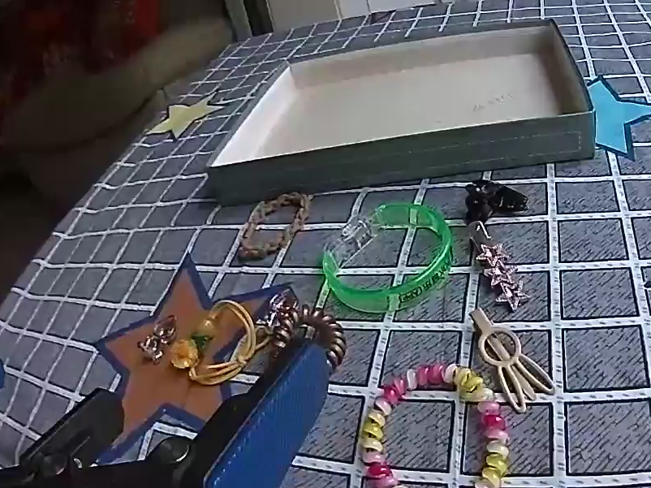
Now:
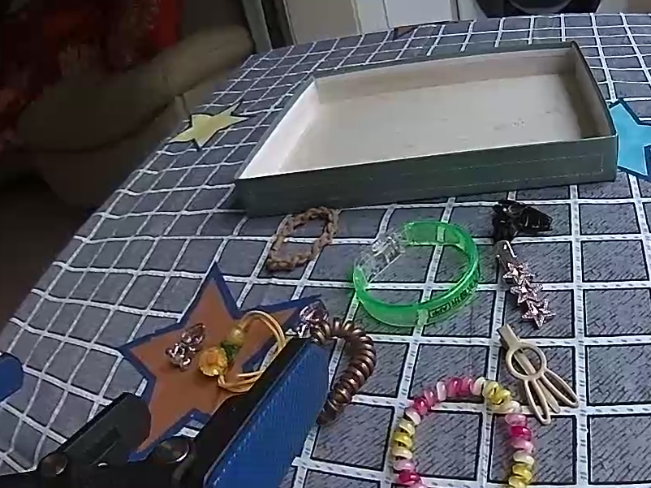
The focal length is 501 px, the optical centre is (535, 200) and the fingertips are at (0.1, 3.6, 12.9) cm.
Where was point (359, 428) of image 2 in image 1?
[328, 419]
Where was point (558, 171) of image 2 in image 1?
[535, 150]
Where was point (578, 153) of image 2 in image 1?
[555, 130]
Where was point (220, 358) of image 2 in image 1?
[190, 350]
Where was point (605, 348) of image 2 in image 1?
[583, 331]
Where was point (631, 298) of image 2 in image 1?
[610, 278]
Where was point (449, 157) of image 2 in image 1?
[422, 138]
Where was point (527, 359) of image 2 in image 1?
[501, 344]
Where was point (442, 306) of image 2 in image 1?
[413, 290]
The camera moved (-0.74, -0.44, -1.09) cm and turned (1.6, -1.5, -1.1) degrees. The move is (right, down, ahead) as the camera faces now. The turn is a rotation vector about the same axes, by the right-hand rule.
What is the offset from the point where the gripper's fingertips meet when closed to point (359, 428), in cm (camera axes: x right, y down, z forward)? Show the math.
Same point in image 1: (328, 419)
Lens distortion: too large to triangulate
Estimated depth ≈ 20.9 cm
Right of the camera ≈ -8.4 cm
Down from the camera ≈ 10.8 cm
From the fingertips = (right, down, depth) - fingertips = (-8.4, 10.8, 20.9) - (0.1, 3.6, 12.9) = (-8.5, 7.2, 8.0) cm
Between the fingers? no
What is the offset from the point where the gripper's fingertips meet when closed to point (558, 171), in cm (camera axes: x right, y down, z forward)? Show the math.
Same point in image 1: (535, 150)
Lens distortion: small
With the camera's turn undone = (535, 150) rotated by (-1.6, 1.5, 1.1) degrees = (549, 164)
Parallax in x = 549 - 558 = -9 px, too small to triangulate
Estimated depth ≈ 34.6 cm
Right of the camera = (x - centre x) * depth / focal length = (558 - 535) * 34.6 / 501 = 1.6 cm
Down from the camera = (y - centre y) * depth / focal length = (171 - 200) * 34.6 / 501 = -2.0 cm
From the fingertips = (right, down, depth) - fingertips = (1.6, -2.0, 34.6) - (0.1, 3.6, 12.9) = (1.5, -5.6, 21.7) cm
Between the fingers? no
